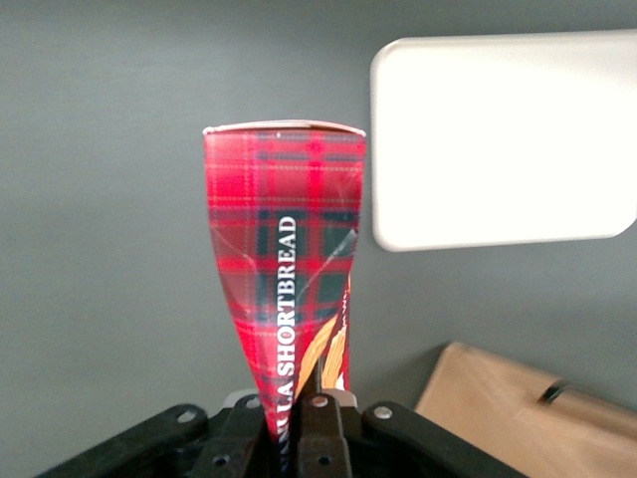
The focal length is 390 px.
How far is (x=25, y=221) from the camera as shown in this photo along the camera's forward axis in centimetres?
49.2

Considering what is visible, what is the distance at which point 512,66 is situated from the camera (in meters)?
0.49

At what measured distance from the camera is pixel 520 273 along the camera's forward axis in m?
0.57

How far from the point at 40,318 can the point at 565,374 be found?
0.79m

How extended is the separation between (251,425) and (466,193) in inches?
19.32

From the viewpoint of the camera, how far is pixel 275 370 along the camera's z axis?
0.10m

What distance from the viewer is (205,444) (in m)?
0.10

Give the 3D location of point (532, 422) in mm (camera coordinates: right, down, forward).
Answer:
(232, 196, 421)

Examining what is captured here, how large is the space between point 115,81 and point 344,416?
0.50 meters

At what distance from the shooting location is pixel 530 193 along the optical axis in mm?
535

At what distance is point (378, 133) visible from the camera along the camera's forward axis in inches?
19.63

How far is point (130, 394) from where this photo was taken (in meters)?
0.56

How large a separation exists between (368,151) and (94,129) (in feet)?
1.13

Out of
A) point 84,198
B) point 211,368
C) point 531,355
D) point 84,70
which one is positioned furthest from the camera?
point 531,355

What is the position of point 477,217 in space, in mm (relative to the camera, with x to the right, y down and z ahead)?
(218, -37, 537)

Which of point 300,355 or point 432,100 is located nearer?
point 300,355

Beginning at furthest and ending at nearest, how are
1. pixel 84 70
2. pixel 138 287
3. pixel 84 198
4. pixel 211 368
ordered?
pixel 211 368, pixel 138 287, pixel 84 198, pixel 84 70

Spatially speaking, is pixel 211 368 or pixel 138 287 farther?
pixel 211 368

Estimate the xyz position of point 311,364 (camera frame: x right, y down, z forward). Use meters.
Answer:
(-0.003, 0.034, 0.109)

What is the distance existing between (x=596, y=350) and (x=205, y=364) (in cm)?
61.0

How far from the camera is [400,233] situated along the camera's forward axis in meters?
0.53

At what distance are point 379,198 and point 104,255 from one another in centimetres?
37.5
